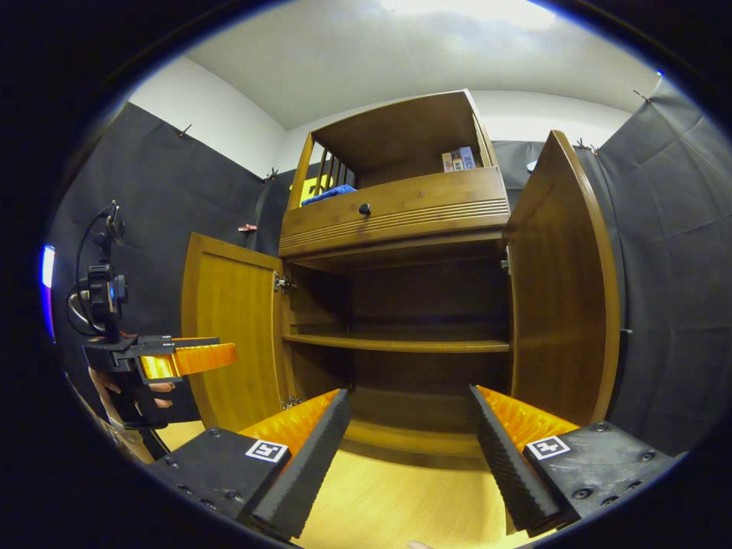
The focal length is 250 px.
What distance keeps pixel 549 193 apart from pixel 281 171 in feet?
4.933

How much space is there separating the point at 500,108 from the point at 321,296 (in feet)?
5.593

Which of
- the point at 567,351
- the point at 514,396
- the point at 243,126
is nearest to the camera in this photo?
the point at 567,351

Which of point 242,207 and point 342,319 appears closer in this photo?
point 342,319

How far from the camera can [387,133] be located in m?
0.757

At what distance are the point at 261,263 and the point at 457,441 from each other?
2.220 ft

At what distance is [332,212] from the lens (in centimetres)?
56.1

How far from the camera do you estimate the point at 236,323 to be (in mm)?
474

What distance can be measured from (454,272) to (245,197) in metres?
1.200

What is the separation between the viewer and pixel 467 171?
422 mm

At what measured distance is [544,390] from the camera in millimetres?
171

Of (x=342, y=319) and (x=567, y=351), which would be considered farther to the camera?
(x=342, y=319)

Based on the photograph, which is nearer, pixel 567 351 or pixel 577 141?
pixel 567 351

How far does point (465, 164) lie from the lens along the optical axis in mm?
643

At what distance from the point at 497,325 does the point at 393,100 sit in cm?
218.6

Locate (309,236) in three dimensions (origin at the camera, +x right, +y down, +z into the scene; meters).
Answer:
(-0.141, -0.104, 0.579)

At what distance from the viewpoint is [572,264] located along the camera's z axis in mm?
133

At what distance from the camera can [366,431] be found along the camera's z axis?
53.6 centimetres

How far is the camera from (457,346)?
0.399m

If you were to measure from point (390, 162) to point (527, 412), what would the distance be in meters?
1.067

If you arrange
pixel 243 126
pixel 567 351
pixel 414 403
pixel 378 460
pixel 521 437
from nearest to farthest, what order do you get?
pixel 521 437
pixel 567 351
pixel 378 460
pixel 414 403
pixel 243 126

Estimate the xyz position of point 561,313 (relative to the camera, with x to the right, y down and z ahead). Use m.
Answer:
(0.163, 0.037, 0.154)

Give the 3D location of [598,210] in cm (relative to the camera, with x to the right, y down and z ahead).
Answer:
(14.1, -4.8, 9.3)
